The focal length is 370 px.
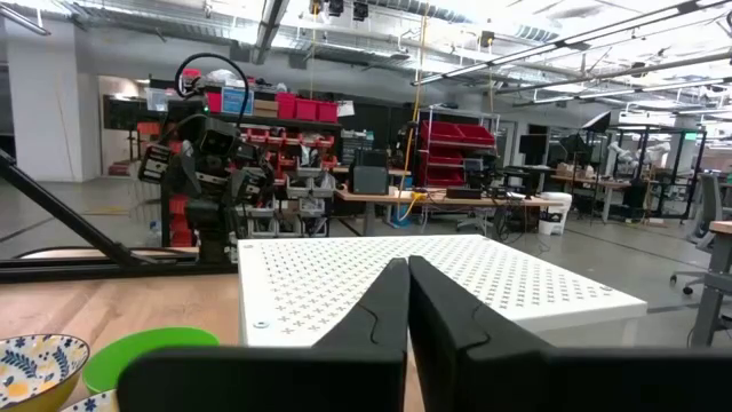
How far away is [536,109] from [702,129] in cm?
206.6

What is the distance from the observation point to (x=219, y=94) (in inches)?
87.38

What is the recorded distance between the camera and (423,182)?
468.7cm

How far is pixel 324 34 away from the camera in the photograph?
14.767 feet

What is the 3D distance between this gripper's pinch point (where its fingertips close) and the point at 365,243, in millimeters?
322

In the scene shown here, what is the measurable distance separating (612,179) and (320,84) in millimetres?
4225

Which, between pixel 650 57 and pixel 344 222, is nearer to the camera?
pixel 344 222

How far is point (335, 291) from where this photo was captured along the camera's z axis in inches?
11.32

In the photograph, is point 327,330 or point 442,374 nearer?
point 442,374

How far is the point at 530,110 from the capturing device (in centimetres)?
532.8

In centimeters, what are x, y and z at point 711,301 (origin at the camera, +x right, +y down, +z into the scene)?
(179.9, 49.0, 192.8)

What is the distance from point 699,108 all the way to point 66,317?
689.1 centimetres

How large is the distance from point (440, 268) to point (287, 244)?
0.538 feet

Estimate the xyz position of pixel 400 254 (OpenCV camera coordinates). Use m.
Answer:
(0.034, 0.049, 0.394)

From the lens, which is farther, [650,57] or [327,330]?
[650,57]

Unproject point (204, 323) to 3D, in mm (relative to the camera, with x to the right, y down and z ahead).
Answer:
(-239, 167, 535)

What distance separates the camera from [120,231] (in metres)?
3.118

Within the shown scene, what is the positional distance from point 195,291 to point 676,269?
4.320 meters

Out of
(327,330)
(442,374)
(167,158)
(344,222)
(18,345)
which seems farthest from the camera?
(344,222)

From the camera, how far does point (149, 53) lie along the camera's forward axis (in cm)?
469.2

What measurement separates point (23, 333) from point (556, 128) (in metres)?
6.034

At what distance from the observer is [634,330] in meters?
0.309

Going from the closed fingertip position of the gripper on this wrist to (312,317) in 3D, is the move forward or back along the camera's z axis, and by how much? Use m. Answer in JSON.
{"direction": "forward", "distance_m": 0.135}

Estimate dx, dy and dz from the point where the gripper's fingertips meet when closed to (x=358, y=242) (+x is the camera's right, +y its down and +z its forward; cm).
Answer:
(-2.2, 2.1, 32.4)

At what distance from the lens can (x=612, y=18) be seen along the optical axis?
145.25 inches

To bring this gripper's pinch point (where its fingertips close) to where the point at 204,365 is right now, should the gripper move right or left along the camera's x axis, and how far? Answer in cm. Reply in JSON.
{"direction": "left", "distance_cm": 2.6}

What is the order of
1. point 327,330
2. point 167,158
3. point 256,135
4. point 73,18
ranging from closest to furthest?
point 327,330 → point 167,158 → point 256,135 → point 73,18
